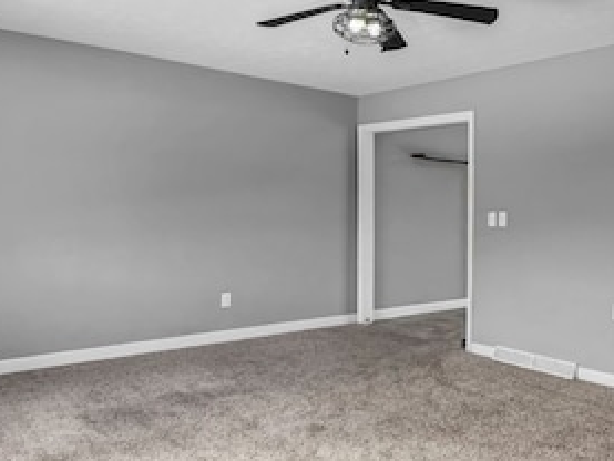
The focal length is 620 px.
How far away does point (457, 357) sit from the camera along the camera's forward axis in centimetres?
491

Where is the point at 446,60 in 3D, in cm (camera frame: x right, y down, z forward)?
(112, -134, 481)

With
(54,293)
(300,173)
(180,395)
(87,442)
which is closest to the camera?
(87,442)

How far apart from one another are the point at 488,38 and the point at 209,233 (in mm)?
2925

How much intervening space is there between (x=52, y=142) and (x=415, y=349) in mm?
3192

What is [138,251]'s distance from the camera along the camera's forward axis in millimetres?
5424

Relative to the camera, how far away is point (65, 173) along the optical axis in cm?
514

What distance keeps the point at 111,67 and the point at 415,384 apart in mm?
3358

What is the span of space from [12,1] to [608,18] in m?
3.55

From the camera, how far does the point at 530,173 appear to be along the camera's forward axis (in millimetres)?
4634

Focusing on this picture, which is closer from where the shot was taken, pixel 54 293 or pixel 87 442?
pixel 87 442

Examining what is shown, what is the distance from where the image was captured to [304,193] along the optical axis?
623 cm

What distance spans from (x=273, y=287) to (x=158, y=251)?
112 cm

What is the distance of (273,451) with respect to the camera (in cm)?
319

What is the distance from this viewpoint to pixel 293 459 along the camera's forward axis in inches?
120

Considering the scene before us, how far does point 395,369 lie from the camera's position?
464cm

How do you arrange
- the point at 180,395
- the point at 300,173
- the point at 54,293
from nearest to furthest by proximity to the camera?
the point at 180,395 < the point at 54,293 < the point at 300,173

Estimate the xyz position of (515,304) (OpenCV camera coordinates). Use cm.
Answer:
(168, 60, 477)

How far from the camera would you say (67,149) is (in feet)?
16.9

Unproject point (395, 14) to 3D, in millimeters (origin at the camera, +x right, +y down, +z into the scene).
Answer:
(563, -1322, 3799)

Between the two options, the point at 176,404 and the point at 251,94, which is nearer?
the point at 176,404

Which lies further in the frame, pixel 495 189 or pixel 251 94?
pixel 251 94

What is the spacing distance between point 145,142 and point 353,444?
3.21m
